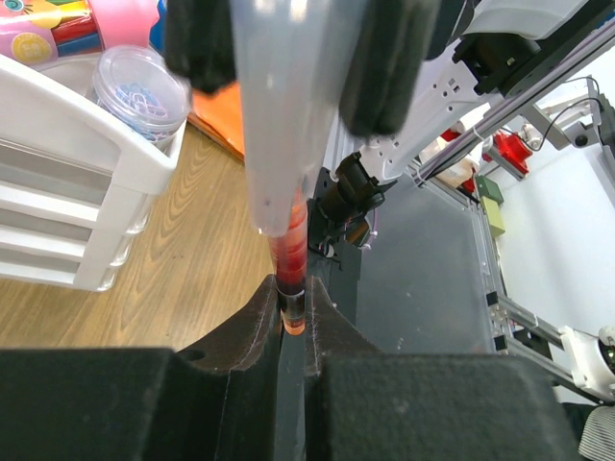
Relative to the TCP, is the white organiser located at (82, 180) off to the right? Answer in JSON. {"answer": false}
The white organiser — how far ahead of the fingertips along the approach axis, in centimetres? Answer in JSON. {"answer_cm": 12.2}
